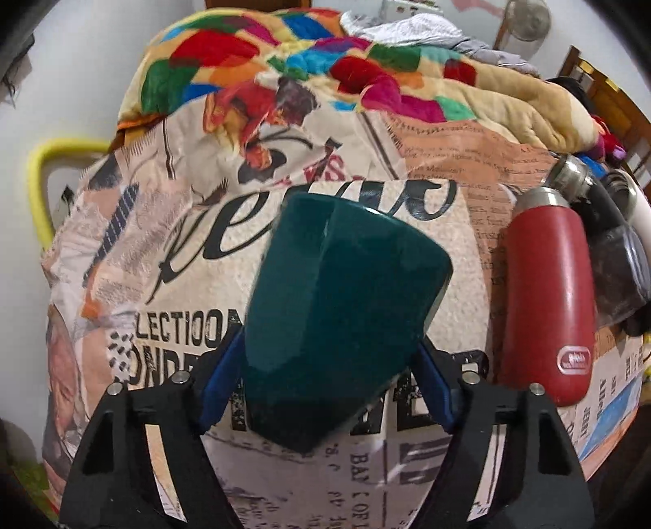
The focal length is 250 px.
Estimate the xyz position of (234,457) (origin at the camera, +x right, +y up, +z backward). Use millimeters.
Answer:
(-52, -109, -101)

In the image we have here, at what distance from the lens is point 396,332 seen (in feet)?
0.245

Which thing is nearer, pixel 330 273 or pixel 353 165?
pixel 330 273

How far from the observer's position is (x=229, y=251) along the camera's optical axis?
149 mm

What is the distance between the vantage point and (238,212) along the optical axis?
161 millimetres

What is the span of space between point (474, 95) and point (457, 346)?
1.708 feet

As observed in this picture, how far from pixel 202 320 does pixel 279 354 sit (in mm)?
85

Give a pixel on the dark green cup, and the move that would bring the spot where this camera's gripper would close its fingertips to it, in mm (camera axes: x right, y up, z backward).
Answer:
(338, 326), offset (4, 16, 58)

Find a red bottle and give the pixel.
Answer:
[545, 301]

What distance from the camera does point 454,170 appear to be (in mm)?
284

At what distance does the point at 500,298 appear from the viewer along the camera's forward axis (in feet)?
0.435

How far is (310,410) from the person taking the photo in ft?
0.262

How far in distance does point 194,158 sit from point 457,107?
464 millimetres

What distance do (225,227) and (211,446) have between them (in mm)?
140

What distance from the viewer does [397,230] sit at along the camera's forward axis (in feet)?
0.225

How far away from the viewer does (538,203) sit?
105 millimetres

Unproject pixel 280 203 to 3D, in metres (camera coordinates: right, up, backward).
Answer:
(-0.031, 0.040, -0.163)

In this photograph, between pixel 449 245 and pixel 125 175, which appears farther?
pixel 125 175

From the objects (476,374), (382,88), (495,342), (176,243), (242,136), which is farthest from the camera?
(382,88)
